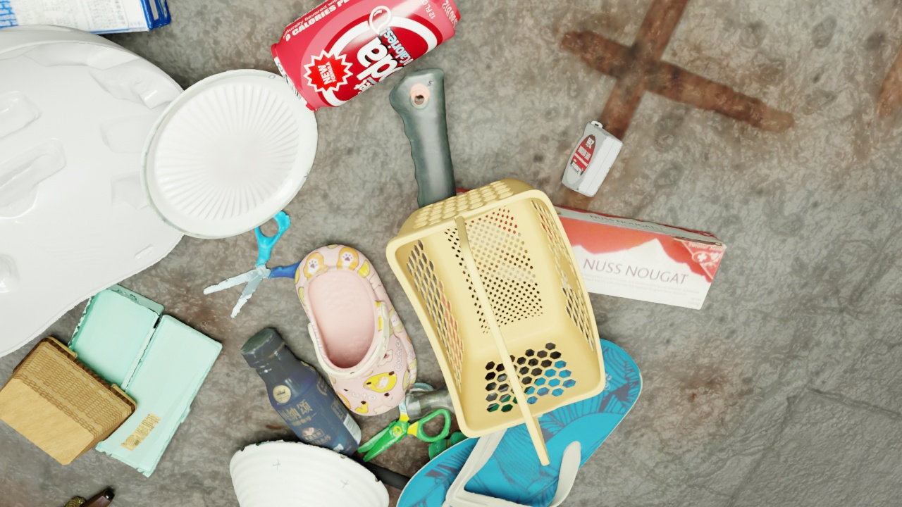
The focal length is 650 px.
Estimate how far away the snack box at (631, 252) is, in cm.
62.3
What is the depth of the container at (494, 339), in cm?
49.7
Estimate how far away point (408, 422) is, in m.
0.70
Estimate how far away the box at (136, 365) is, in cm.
66.2
